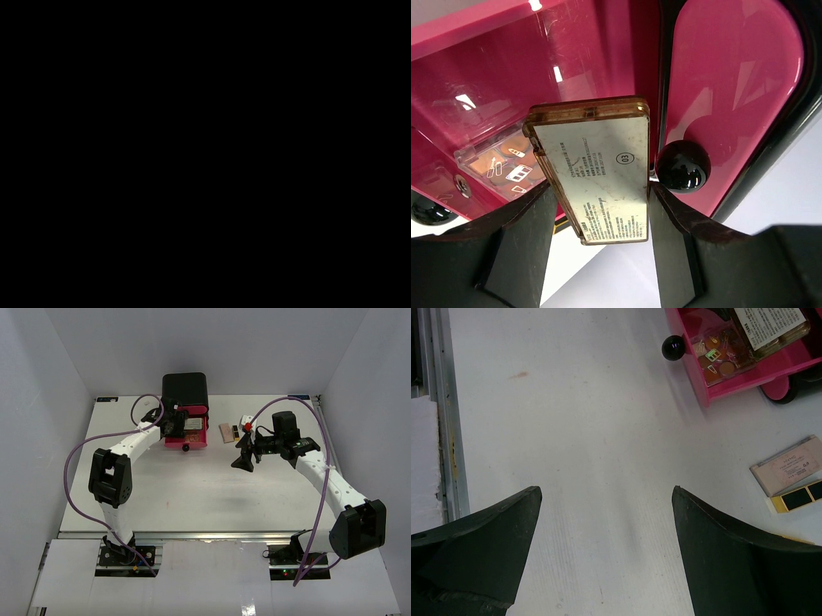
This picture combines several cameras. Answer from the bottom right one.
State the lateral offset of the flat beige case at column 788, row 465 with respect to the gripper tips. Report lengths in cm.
right by 23.9
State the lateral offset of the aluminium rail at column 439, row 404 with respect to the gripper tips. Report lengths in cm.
left by 27.9
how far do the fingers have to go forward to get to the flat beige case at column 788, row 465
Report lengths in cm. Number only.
13.4
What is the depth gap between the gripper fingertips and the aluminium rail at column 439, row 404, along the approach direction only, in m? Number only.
0.244
